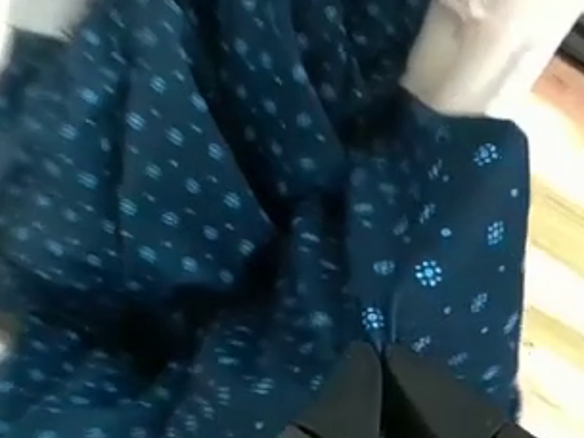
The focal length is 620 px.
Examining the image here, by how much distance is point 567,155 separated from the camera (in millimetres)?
336

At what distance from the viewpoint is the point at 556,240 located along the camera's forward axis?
0.336m

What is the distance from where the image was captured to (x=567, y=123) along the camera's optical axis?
13.28 inches

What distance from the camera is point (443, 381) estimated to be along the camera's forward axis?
0.276ft

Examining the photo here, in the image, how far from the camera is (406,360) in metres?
0.094

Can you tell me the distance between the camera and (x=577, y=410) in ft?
1.088

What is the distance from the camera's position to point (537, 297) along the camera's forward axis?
13.21 inches

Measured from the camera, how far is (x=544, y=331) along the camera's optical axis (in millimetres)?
336

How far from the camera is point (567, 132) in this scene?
337mm

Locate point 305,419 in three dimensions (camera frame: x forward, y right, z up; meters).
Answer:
(0.073, 0.002, -0.024)

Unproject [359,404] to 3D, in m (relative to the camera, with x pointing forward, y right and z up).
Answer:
(0.077, 0.009, -0.024)
